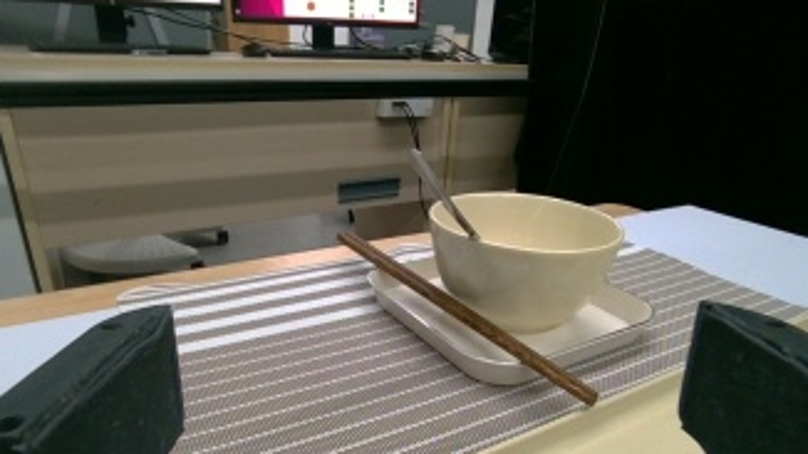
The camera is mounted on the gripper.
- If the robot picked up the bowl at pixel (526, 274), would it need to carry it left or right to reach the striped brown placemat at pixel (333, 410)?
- Left.
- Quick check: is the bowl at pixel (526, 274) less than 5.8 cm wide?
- No.
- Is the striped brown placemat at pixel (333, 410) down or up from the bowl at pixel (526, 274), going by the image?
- Down.
